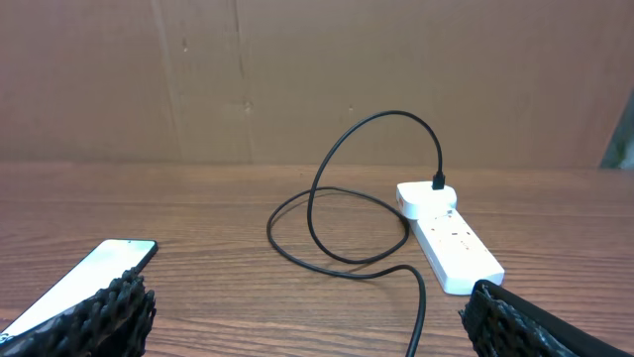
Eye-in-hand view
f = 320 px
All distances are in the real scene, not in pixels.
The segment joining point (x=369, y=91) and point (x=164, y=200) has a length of 15 in.
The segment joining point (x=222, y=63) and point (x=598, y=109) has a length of 26 in.
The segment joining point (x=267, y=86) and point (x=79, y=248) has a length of 15 in.
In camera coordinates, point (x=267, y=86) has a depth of 23 in.
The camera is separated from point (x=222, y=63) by 22 in.
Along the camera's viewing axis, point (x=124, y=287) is 3 in out.
